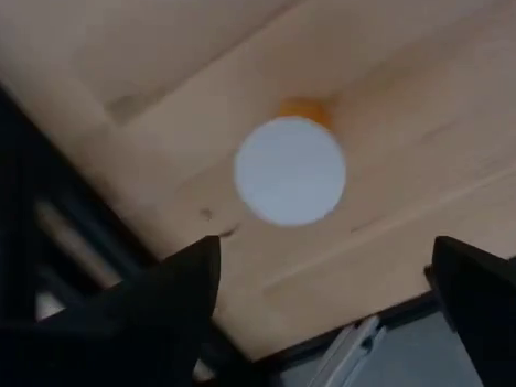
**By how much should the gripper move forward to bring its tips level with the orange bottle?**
~4.1 cm

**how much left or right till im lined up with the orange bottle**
1.5 cm left

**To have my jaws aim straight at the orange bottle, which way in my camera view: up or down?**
up

